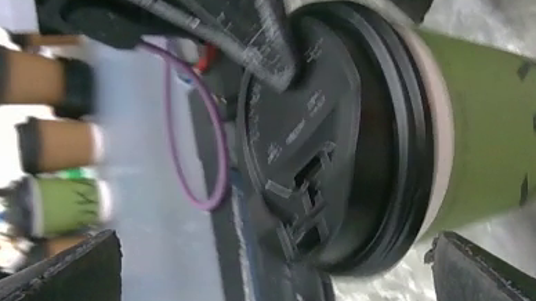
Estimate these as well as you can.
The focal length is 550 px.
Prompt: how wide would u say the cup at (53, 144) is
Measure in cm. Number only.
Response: 6.7

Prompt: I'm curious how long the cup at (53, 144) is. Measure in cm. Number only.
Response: 10.6

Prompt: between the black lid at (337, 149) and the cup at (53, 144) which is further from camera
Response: cup

